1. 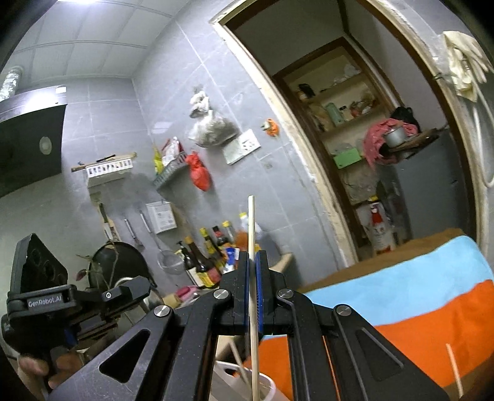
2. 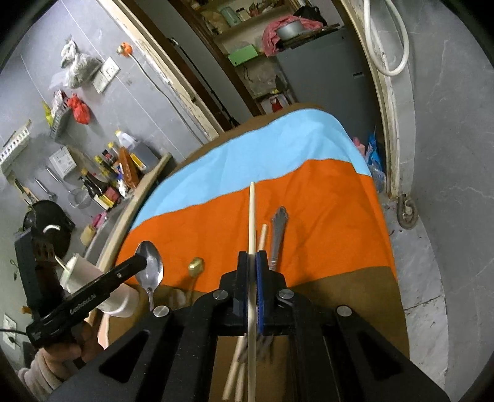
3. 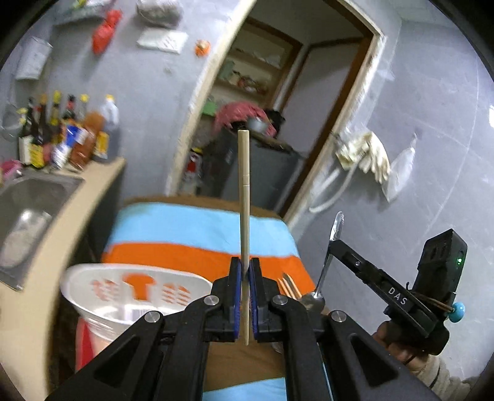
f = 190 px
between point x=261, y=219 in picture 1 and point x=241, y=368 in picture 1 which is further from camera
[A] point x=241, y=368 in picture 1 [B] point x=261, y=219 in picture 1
B
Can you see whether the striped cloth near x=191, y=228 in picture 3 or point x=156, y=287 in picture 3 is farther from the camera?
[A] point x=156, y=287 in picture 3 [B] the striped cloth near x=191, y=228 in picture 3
B
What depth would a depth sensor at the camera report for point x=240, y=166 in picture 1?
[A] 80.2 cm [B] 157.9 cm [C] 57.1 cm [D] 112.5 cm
A
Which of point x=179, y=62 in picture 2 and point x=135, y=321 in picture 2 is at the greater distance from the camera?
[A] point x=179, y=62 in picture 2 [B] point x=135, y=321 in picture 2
A
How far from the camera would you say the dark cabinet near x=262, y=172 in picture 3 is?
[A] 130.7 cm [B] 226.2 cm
A
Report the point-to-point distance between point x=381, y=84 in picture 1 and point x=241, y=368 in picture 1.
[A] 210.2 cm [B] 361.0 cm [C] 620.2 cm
A
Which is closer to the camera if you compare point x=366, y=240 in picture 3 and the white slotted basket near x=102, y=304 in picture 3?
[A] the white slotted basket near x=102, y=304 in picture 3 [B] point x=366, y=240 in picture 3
A
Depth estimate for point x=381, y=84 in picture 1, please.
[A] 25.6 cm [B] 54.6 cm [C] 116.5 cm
C
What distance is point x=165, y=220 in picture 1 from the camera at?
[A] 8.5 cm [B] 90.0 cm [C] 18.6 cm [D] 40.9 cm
B
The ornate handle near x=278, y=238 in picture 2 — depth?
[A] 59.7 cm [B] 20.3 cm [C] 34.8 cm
B
